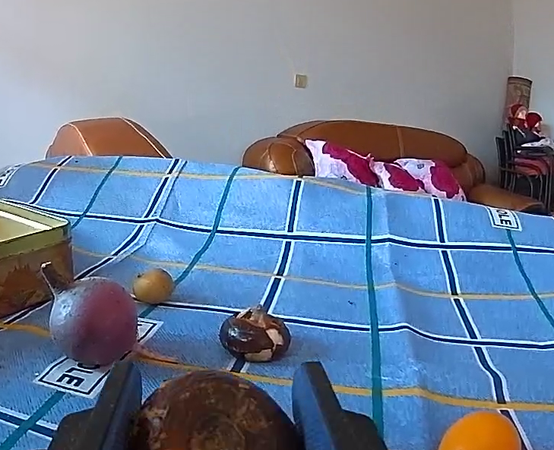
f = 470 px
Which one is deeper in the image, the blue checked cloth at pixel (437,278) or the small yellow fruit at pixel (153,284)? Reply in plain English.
The blue checked cloth sits farther back.
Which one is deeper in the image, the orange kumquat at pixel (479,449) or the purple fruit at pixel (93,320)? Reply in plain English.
The purple fruit sits farther back.
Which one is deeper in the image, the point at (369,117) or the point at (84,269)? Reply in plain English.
The point at (369,117) sits farther back.
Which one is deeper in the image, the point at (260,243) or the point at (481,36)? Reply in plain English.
The point at (481,36) sits farther back.
